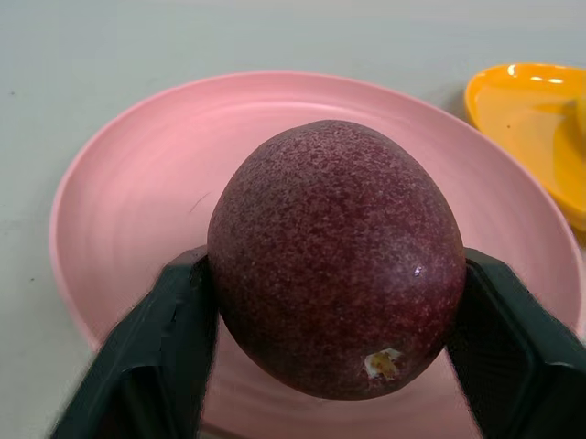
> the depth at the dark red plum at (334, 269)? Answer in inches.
Somewhere near 2.6in.
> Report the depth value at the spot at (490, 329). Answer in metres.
About 0.069m.
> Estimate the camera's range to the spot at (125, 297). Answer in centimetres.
12.1cm.
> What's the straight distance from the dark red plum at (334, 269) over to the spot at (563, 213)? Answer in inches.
About 6.4in apart.
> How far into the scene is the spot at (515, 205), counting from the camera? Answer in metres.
0.167m, roughly.
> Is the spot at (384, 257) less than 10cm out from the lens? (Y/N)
Y
